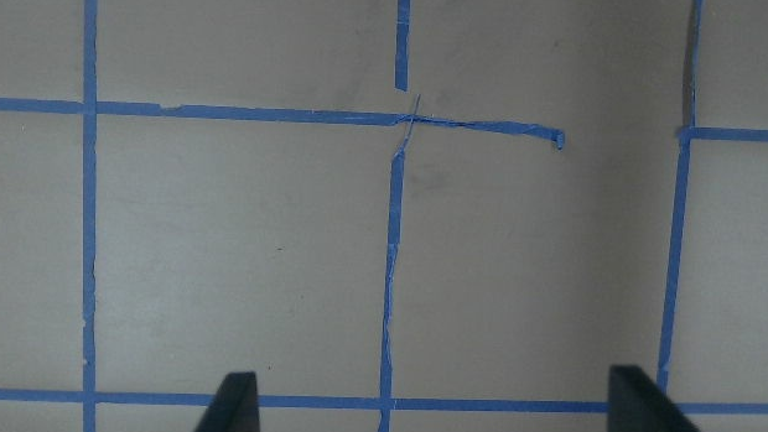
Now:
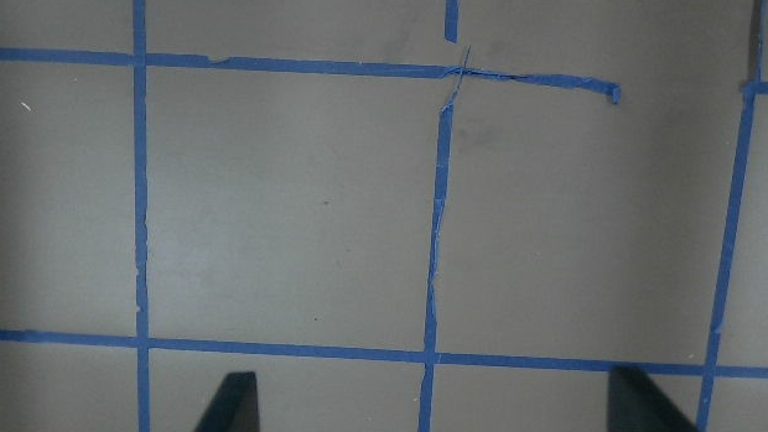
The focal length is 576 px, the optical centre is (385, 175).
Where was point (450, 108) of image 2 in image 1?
[401, 154]
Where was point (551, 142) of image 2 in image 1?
[500, 187]
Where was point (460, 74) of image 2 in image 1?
[410, 122]
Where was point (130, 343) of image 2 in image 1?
[76, 398]
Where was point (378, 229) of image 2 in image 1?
[332, 275]
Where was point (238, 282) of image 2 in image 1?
[189, 332]
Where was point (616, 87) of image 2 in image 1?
[560, 133]
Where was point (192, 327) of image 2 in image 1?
[141, 379]
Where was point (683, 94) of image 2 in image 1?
[623, 140]
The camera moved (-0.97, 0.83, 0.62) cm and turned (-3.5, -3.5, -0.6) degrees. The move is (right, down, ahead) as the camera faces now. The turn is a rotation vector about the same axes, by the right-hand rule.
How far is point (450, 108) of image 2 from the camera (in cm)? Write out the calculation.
In image 1: (401, 154)
Lens distortion: small
Without the rotation = (401, 154) rotated by (3.5, 3.5, 0.6) degrees = (437, 119)
Disparity in x = 437 − 450 = -13 px
Pixels from centre = 437 − 385 = 52 px
Depth = (focal length × move right − pixels from centre × move ahead) ÷ disparity = (576 × (-0.97) − 52 × 0.62) ÷ (-13) = (-558.72 − 32.24) ÷ (-13) = -590.96 ÷ (-13) = 45.5 cm
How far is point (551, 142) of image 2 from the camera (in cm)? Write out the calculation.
In image 1: (500, 187)
Lens distortion: small
Without the rotation = (500, 187) rotated by (3.5, 3.5, 0.6) degrees = (537, 153)
Disparity in x = 537 − 551 = -14 px
Pixels from centre = 537 − 385 = 152 px
Depth = (focal length × move right − pixels from centre × move ahead) ÷ disparity = (576 × (-0.97) − 152 × 0.62) ÷ (-14) = (-558.72 − 94.24) ÷ (-14) = -652.96 ÷ (-14) = 46.6 cm
